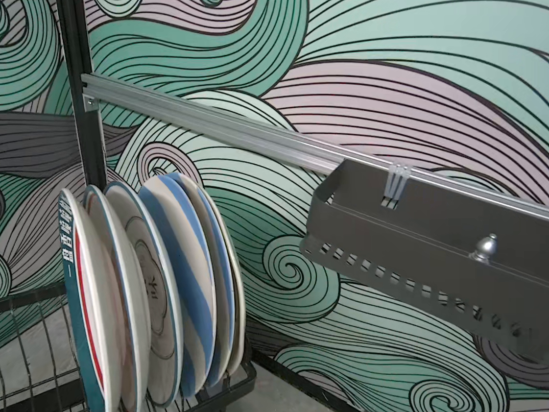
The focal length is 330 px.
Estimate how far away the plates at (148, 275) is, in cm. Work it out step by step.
Actual size ~ 15.8 cm
Edges: (130, 187), (175, 399)
Apparent size = sqrt((175 - 130)**2 + (399 - 187)**2) = 217 px
Depth = focal length * actual size / apparent size = 330 * 15.8 / 217 = 24.0 cm
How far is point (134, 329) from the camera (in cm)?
22.3
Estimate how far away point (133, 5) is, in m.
0.488
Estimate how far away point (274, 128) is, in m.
0.440
